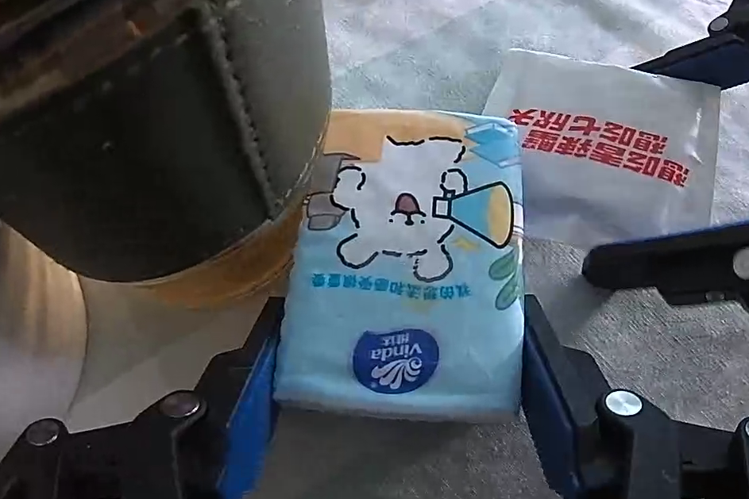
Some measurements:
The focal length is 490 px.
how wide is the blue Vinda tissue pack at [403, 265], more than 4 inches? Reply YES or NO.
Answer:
NO
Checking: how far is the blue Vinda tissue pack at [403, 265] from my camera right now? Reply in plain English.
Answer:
Close to 4.1 inches.
